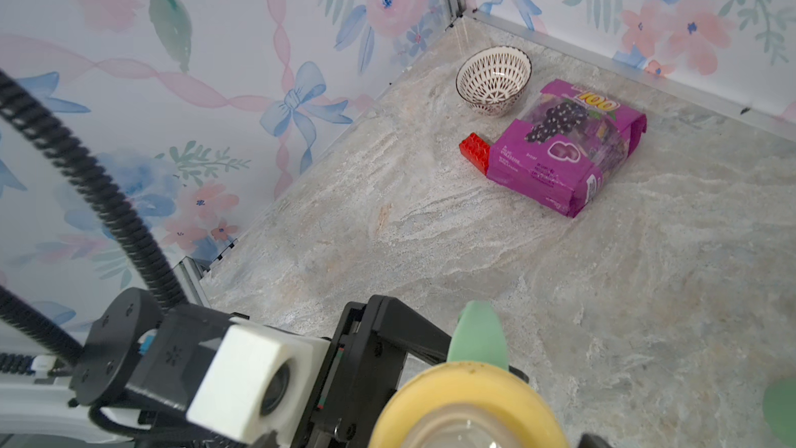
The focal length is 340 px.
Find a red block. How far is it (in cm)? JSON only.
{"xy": [474, 148], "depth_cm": 52.3}
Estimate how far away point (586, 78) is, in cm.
54.1
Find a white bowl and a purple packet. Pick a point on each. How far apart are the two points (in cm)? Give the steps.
White bowl: pixel (494, 79), depth ≈ 56.9 cm
Purple packet: pixel (566, 148), depth ≈ 41.8 cm
Difference across the image ≈ 16.6 cm
Depth difference = 56.9 − 41.8 = 15.1 cm
Total distance = √(difference across the image² + depth difference²) = √(16.6² + 15.1²) = 22.4 cm
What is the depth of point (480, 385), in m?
0.092
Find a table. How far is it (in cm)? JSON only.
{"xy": [655, 282], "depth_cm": 40.0}
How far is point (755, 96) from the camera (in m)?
0.451
